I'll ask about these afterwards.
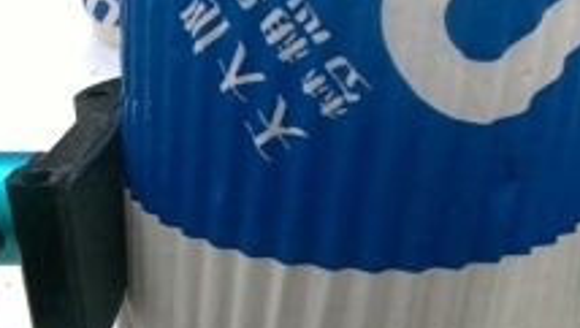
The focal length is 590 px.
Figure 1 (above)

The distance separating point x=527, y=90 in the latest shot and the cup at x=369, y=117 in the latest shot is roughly 1.7 centimeters.
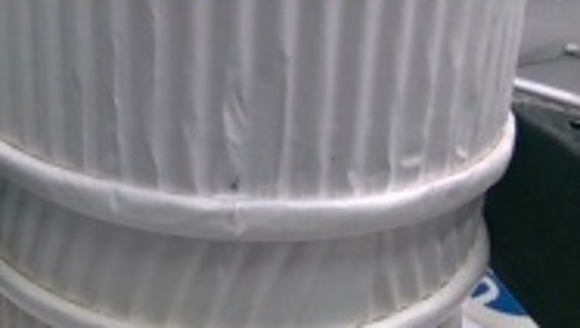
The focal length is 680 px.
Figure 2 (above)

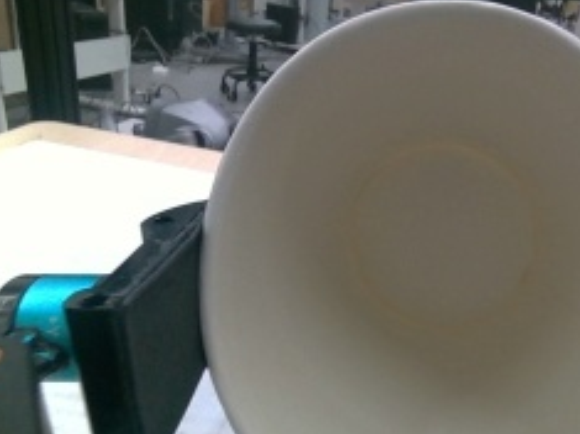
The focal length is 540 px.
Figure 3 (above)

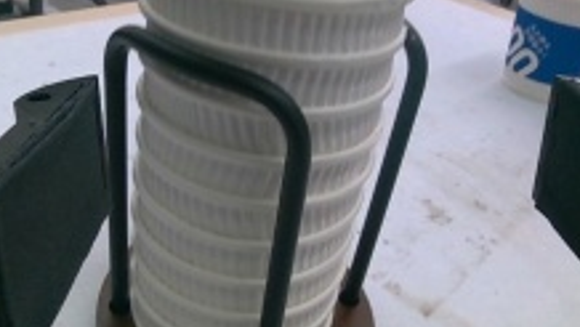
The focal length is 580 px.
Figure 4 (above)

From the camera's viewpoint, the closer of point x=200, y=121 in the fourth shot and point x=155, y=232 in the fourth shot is point x=200, y=121 in the fourth shot.
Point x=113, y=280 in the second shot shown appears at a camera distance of 6.2 centimeters.
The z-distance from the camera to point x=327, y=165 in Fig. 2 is 5.9 centimeters.
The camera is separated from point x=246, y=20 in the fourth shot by 13.3 centimeters.
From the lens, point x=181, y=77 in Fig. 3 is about 344.8 centimeters away.
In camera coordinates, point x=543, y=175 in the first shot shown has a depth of 6.4 centimeters.
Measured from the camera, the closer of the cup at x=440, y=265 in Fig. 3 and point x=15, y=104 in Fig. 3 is the cup at x=440, y=265 in Fig. 3.
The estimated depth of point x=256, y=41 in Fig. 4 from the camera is 13.5 centimeters.
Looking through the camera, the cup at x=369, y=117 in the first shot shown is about 5.8 centimeters away.
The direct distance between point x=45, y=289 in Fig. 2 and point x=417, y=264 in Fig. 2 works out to 3.7 centimeters.
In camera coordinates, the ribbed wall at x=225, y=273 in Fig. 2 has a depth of 6.1 centimeters.
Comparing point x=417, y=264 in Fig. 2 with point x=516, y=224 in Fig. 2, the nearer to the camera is point x=417, y=264 in Fig. 2.
